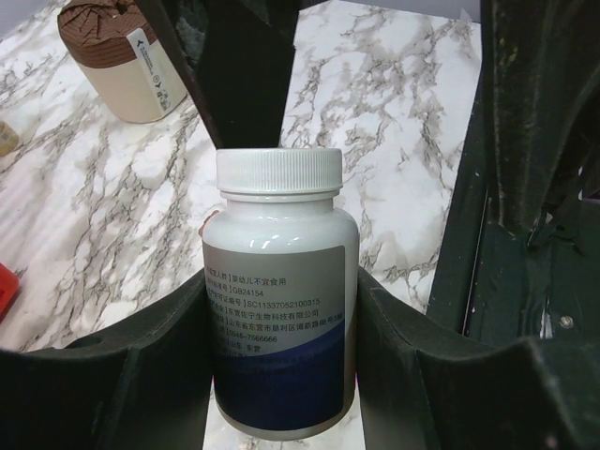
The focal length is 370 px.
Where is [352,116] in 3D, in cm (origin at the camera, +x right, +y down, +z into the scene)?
(6.0, -13.8, 44.8)

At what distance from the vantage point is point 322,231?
100mm

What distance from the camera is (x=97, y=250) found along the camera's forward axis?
14.47 inches

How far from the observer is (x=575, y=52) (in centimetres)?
6.2

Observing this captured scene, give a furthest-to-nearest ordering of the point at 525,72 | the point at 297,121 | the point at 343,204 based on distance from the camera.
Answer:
the point at 297,121, the point at 343,204, the point at 525,72

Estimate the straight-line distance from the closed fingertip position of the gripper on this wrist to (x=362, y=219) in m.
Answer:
0.235

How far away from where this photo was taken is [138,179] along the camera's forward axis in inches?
16.21

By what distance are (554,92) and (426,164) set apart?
358mm

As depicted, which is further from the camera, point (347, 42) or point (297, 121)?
point (347, 42)

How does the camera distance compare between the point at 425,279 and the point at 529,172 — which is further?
the point at 425,279

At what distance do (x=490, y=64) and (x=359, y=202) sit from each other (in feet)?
1.054

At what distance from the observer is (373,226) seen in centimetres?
36.8

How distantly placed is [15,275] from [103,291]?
0.080 m

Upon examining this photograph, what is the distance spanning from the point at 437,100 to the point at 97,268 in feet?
1.418

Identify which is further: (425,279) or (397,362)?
(425,279)

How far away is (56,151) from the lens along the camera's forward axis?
44.0 centimetres

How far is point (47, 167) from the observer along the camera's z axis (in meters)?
0.427

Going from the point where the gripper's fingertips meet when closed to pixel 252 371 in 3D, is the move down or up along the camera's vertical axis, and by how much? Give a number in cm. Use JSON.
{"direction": "down", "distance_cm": 2.2}

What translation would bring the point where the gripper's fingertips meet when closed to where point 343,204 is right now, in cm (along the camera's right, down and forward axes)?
(4.9, -4.4, 23.4)

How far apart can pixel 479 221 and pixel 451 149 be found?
9.6 centimetres

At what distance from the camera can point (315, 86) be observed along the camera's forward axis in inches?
18.86

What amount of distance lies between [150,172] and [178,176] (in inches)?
1.35

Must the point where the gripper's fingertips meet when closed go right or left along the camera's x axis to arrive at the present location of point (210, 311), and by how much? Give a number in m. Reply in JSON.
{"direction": "left", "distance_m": 0.022}

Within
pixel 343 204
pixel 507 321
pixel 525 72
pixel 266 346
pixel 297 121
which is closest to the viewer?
pixel 525 72

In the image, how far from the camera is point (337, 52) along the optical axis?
1.687ft

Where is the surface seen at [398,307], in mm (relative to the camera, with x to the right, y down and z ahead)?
(26, 21, 98)

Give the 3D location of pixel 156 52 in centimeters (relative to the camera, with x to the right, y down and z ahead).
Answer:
(-16.2, -19.5, 40.2)
